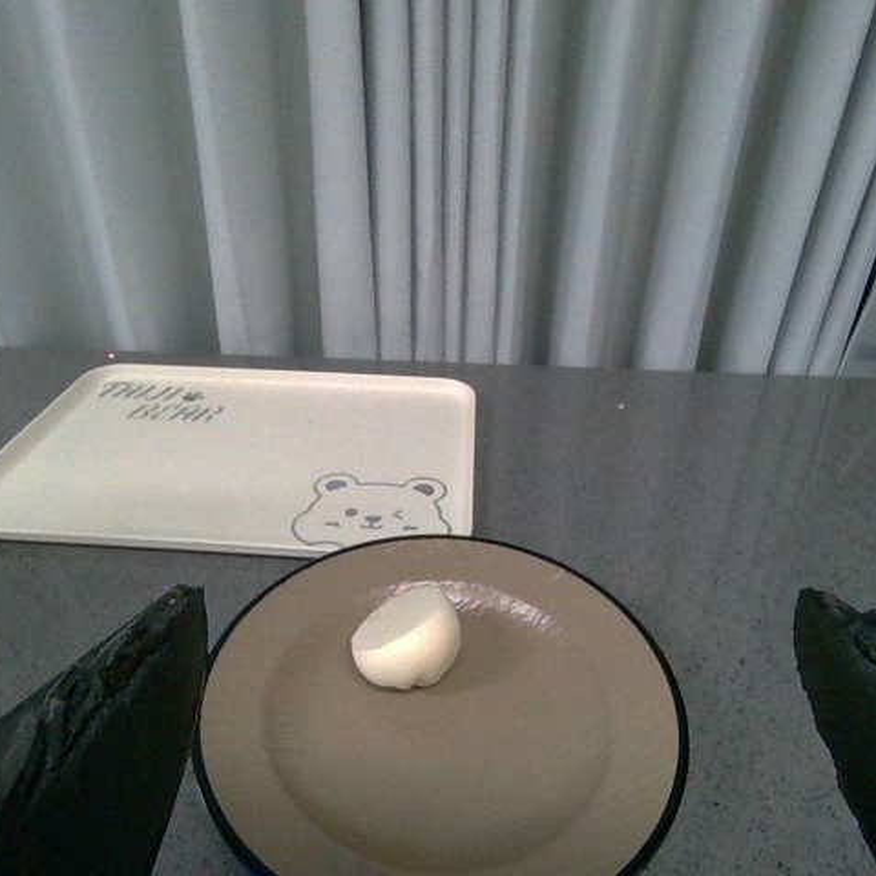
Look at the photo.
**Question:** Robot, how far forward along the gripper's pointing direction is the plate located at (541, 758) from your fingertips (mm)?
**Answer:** 147 millimetres

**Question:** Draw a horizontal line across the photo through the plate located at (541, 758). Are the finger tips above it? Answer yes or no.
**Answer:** Yes

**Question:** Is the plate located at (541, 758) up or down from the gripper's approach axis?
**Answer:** Down

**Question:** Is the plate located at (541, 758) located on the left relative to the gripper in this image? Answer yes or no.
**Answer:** No

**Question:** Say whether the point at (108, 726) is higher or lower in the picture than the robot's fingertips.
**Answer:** Lower

